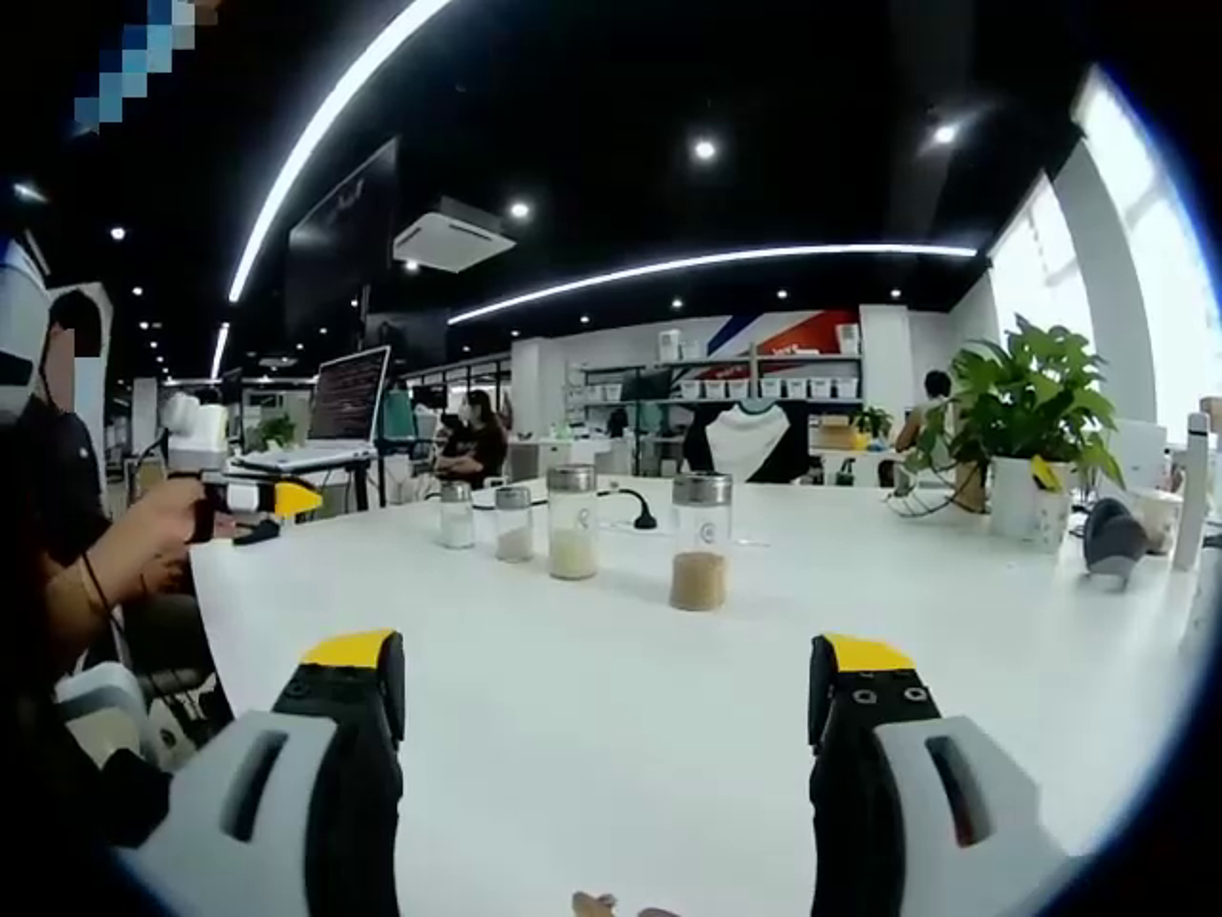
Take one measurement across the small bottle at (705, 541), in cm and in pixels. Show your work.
True span ≈ 5.0 cm
Endpoints: (675, 541), (731, 542)
Span in the image = √((731 − 675)² + (542 − 541)²) = 56 px
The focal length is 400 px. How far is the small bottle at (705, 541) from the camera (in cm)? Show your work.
Distance from the camera = focal length × true span / span in the image = 400 × 5.0 / 56 = 35.7 cm
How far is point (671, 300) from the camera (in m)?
5.286
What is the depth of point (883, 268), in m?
3.513
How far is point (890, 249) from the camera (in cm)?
259.3
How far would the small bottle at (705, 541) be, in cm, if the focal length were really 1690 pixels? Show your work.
Distance from the camera = focal length × true span / span in the image = 1690 × 5.0 / 56 = 150.9 cm
